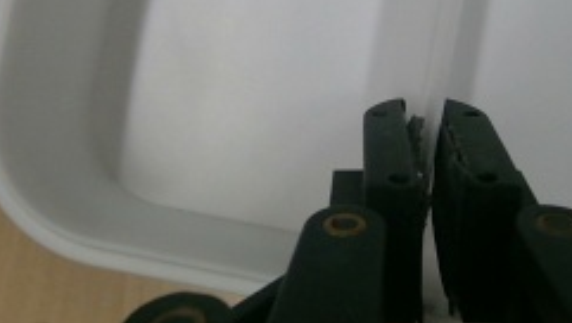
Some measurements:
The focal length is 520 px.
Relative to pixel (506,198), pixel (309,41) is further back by 115 mm.
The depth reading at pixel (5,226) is 318 mm.
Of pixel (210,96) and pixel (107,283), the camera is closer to pixel (210,96).
